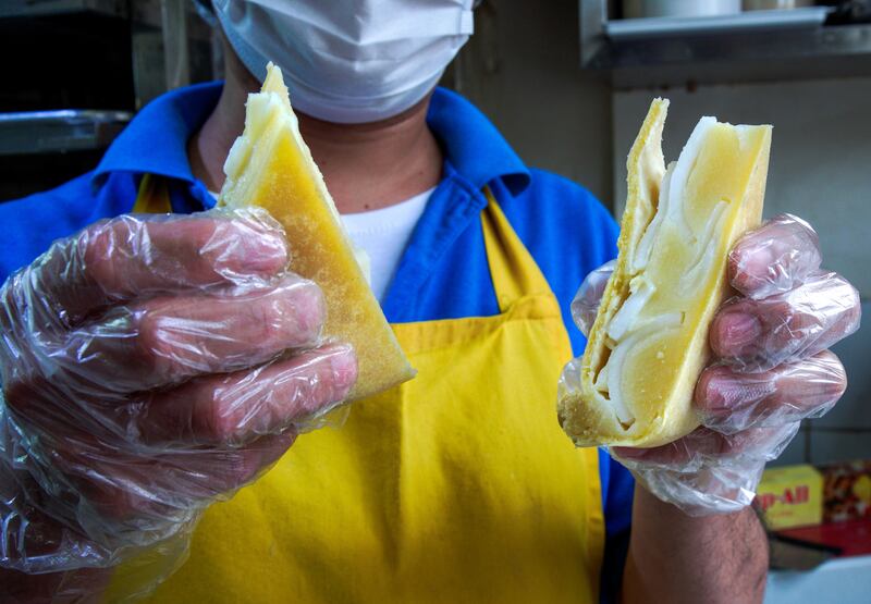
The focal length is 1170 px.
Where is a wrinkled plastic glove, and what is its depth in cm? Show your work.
Position in the image: (750, 369)
Opposite edges: (681, 508), (816, 234)
Size in the image = sqrt((816 - 681)^2 + (508 - 234)^2) = 305 px
True size: about 11.4 cm
Distance from the camera = focal length * true size / size in the image = 1170 * 11.4 / 305 = 43.7 cm
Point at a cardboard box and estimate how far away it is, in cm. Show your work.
Position in the image: (792, 496)
Opposite edges: (757, 501), (822, 492)
Size in the image = sqrt((822 - 757)^2 + (501 - 492)^2) = 66 px
True size: about 4.4 cm
Distance from the camera = focal length * true size / size in the image = 1170 * 4.4 / 66 = 78.0 cm
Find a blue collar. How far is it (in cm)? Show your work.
Position in the image: (199, 101)
Opposite edges: (121, 134), (513, 150)
Size in the image = sqrt((513 - 121)^2 + (150 - 134)^2) = 392 px
True size: about 19.7 cm
Distance from the camera = focal length * true size / size in the image = 1170 * 19.7 / 392 = 58.8 cm
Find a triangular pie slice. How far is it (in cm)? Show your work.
Position in the image: (665, 285)
Opposite edges: (610, 442), (718, 122)
Size in the image = sqrt((718 - 610)^2 + (442 - 122)^2) = 338 px
True size: about 12.5 cm
Distance from the camera = focal length * true size / size in the image = 1170 * 12.5 / 338 = 43.3 cm
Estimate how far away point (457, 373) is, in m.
0.54
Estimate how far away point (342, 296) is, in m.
0.43
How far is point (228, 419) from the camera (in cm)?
39.8
